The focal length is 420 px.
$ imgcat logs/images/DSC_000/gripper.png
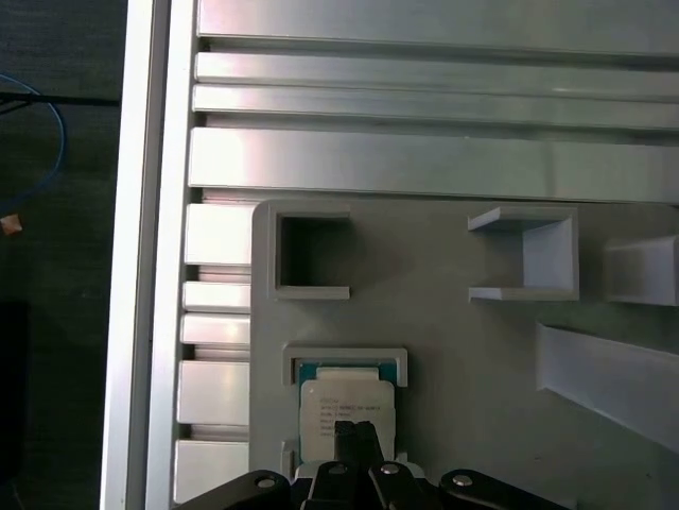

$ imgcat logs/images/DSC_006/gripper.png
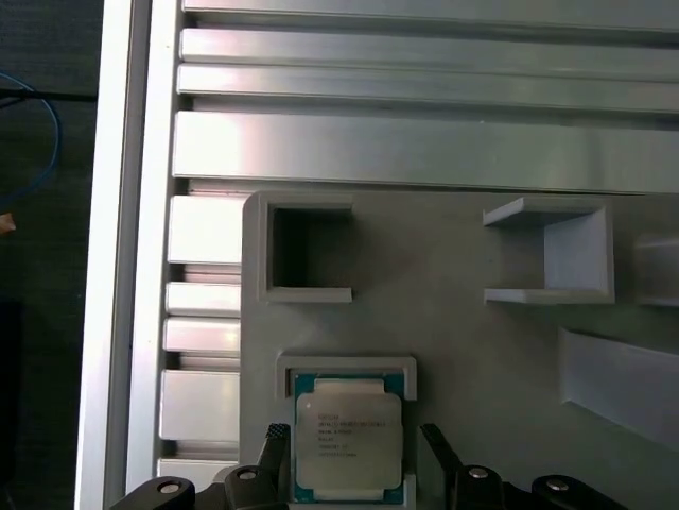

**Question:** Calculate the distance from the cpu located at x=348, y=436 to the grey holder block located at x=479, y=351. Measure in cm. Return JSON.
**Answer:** {"value_cm": 6.8}

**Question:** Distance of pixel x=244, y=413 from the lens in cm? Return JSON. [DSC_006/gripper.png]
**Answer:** {"value_cm": 18.2}

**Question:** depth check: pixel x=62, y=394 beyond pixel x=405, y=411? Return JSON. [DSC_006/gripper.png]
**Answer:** {"value": true}

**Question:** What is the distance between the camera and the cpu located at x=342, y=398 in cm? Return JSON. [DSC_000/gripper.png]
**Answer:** {"value_cm": 18.8}

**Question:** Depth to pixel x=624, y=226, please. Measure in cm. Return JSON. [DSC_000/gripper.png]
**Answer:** {"value_cm": 21.1}

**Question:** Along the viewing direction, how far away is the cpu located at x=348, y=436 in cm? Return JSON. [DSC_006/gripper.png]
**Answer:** {"value_cm": 16.7}

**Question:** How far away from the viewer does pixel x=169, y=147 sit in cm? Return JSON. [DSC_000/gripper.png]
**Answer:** {"value_cm": 21.5}

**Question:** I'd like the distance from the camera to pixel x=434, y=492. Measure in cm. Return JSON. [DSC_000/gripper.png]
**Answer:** {"value_cm": 10.3}

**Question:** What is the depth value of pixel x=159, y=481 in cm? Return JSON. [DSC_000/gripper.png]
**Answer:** {"value_cm": 20.9}

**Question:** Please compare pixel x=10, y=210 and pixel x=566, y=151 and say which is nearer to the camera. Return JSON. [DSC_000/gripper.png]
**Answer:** {"value": "pixel x=566, y=151"}

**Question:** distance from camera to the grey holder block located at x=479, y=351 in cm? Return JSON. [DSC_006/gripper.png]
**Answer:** {"value_cm": 18.5}

